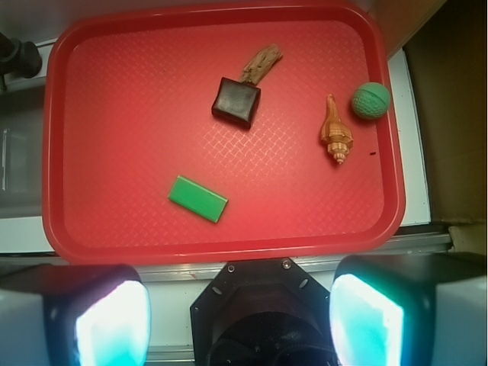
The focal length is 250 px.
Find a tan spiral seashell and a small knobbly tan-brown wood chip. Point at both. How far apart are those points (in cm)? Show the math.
Tan spiral seashell: pixel (335, 130), depth: about 27.0 cm
Small knobbly tan-brown wood chip: pixel (261, 62), depth: about 29.1 cm
Offset in the image plane: about 11.5 cm
Depth offset = 29.1 - 27.0 = 2.1 cm
Total distance = sqrt(offset in the image plane^2 + depth offset^2) = sqrt(11.5^2 + 2.1^2) = 11.7 cm
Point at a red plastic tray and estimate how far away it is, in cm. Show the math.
Location: (77, 229)
Edges: (42, 144), (394, 121)
Apparent size = sqrt((394 - 42)^2 + (144 - 121)^2) = 353 px
Physical size: about 41.1 cm
Distance from the camera = focal length * physical size / apparent size = 250 * 41.1 / 353 = 29.1 cm
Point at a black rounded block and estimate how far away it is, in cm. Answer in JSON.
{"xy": [235, 101], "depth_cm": 28.1}
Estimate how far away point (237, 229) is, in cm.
28.6
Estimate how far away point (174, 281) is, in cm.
28.3
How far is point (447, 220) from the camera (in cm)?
27.0
